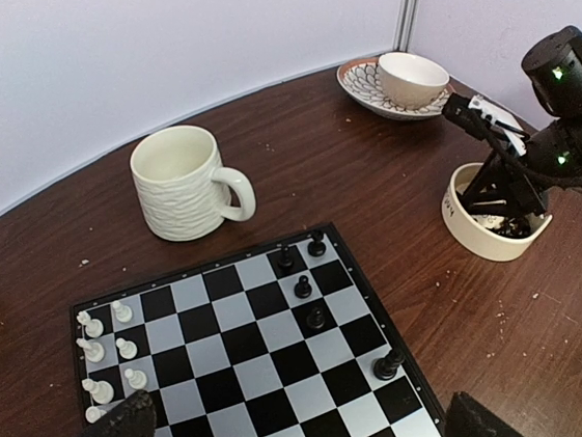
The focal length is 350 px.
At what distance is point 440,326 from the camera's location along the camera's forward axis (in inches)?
11.82

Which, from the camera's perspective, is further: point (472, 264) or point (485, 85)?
point (485, 85)

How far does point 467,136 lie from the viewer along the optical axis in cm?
50.7

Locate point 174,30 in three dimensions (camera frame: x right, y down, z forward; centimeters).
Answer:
(-17.2, -27.9, 44.8)

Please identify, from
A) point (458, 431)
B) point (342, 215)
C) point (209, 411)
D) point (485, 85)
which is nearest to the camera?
point (458, 431)

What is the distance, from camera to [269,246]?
342mm

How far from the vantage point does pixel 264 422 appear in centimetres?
23.1

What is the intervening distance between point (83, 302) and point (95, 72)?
1.041 feet

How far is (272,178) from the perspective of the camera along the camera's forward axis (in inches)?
16.96

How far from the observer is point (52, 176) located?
45.3cm

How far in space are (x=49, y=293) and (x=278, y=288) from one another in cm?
25.6

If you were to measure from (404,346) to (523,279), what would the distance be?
0.182 m

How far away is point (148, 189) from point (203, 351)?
0.513ft

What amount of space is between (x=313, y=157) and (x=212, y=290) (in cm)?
23.2

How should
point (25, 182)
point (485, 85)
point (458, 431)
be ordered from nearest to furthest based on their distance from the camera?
point (458, 431) → point (25, 182) → point (485, 85)

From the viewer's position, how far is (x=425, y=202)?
1.330 feet

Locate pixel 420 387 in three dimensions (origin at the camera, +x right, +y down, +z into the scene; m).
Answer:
(0.106, 0.137, 0.248)

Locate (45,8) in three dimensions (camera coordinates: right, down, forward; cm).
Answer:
(-30.8, -26.6, 31.1)

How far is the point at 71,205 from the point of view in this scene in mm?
402

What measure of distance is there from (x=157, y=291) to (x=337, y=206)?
0.218 metres

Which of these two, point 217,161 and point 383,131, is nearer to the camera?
point 217,161

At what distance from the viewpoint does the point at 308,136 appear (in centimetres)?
48.8
